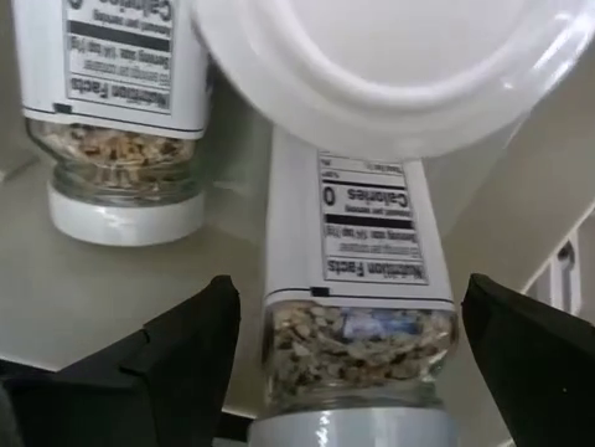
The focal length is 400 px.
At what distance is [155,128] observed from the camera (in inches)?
3.70

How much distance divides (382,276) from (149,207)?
0.061 metres

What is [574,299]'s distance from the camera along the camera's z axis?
17.4 cm

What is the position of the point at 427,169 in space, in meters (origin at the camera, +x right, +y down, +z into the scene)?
(0.052, -0.021, 0.158)

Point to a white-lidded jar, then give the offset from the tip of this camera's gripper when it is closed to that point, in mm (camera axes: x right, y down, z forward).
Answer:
[361, 273], offset (-1, -10, -26)

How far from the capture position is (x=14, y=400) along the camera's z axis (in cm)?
3.7

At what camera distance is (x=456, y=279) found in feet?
0.532

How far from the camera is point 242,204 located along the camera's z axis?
0.527 feet

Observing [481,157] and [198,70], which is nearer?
[198,70]

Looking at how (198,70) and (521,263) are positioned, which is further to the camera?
(521,263)

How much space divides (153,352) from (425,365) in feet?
0.174

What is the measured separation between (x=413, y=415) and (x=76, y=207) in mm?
90

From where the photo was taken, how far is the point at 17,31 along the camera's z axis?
0.275 feet

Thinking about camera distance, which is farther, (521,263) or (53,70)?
(521,263)

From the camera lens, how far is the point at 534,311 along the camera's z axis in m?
0.079

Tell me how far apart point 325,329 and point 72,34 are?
7.8cm

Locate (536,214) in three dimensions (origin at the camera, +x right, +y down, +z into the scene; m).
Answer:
(0.088, -0.003, 0.143)

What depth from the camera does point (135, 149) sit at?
0.096 m
